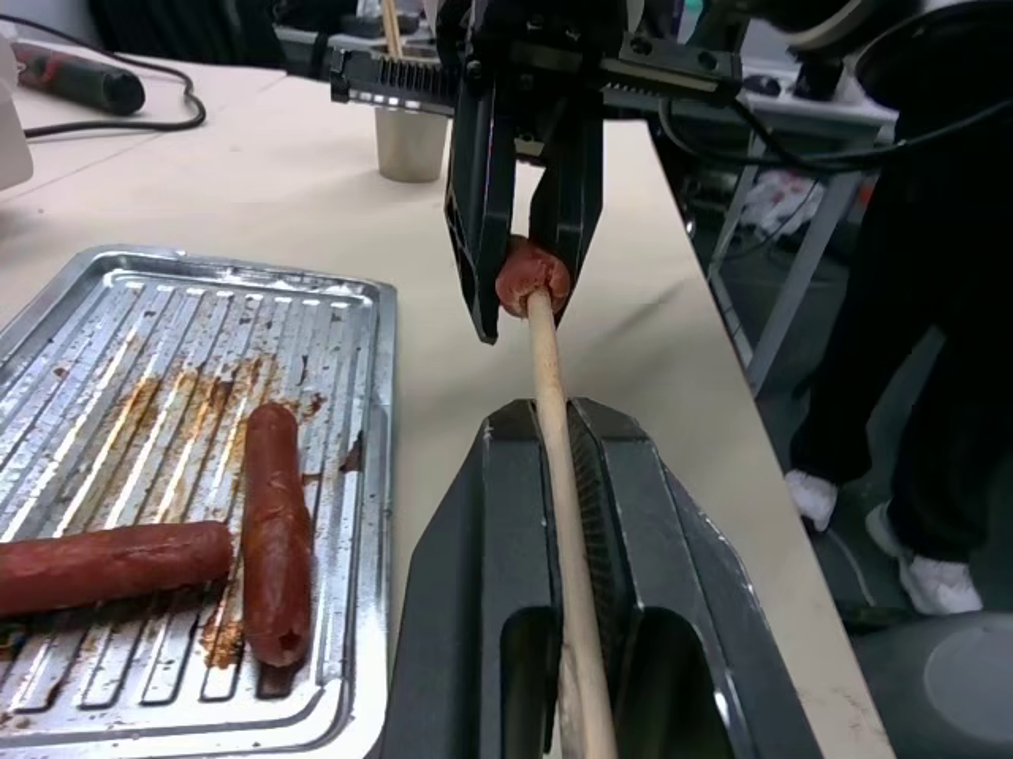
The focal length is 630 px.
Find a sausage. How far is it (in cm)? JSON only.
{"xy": [531, 274], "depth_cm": 14.3}
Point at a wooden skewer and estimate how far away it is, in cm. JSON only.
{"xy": [553, 397], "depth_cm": 9.9}
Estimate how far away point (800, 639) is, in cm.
17.8
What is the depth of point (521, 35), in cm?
15.3
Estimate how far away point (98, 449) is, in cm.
19.5
